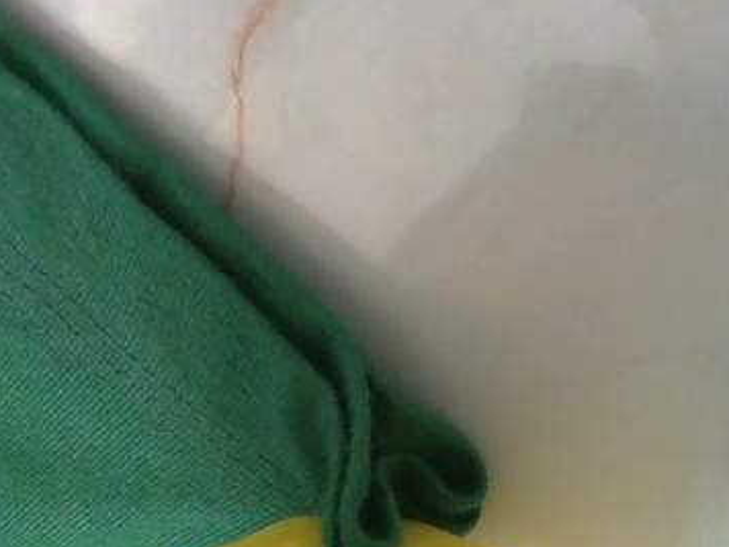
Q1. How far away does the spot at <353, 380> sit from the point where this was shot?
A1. The spot at <353, 380> sits about 0.09 m away.

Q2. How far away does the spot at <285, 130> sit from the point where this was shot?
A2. The spot at <285, 130> sits about 0.08 m away.

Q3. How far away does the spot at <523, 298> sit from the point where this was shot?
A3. The spot at <523, 298> sits about 0.08 m away.

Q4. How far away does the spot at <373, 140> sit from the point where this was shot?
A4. The spot at <373, 140> sits about 0.08 m away.

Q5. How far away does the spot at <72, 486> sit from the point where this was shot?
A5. The spot at <72, 486> sits about 0.10 m away.

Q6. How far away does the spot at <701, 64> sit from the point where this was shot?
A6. The spot at <701, 64> sits about 0.06 m away.

